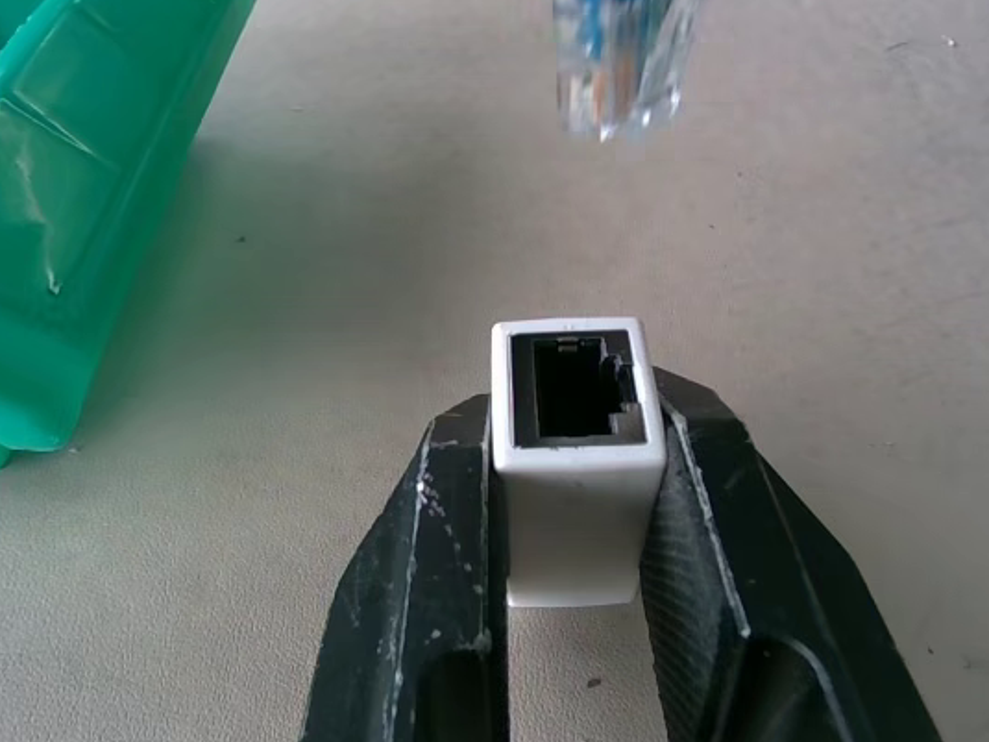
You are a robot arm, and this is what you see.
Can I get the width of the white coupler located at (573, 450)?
1.8 cm
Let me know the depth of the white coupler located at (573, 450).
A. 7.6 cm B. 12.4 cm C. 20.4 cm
A. 7.6 cm
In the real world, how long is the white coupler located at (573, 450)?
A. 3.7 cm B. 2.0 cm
A. 3.7 cm
